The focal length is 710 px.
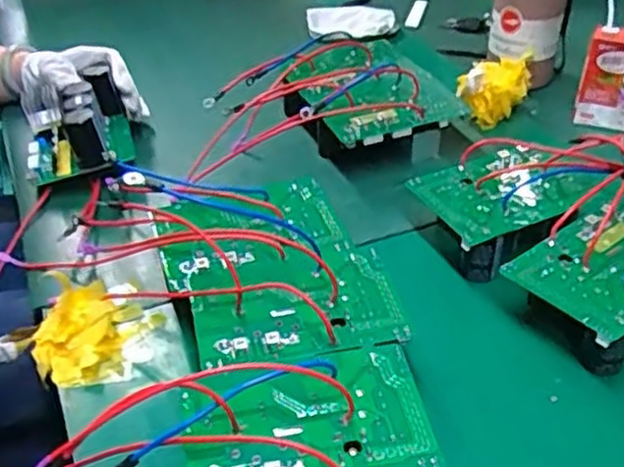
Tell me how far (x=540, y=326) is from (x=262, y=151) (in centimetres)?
37.9

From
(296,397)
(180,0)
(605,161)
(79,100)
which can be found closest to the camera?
(296,397)

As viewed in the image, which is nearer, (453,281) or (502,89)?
(453,281)

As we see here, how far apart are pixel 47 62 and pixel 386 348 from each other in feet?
2.065

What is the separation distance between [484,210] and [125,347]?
1.128 feet

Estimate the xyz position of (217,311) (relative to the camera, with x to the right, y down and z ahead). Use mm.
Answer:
(-73, 61, 552)

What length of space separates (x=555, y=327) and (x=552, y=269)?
4.9 cm

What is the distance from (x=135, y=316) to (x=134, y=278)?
0.063 metres

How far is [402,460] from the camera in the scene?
432 millimetres

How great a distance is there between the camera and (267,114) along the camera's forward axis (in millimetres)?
828

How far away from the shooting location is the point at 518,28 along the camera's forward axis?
3.075 ft

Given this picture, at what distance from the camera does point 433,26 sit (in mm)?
1171

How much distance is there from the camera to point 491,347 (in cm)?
58.1

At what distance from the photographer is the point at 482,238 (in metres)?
0.616

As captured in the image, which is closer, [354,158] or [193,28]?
[354,158]

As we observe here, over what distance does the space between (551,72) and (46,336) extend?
2.417ft

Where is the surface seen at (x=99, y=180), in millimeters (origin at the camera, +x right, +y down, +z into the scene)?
(-231, -57, 790)

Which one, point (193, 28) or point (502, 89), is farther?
point (193, 28)

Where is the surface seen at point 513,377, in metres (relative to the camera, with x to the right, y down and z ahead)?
(0.160, 0.115, 0.555)

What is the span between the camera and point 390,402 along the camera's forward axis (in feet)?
1.556

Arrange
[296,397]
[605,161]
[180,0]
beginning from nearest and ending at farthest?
1. [296,397]
2. [605,161]
3. [180,0]

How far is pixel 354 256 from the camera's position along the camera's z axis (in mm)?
603

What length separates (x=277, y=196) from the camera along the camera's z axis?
26.63 inches
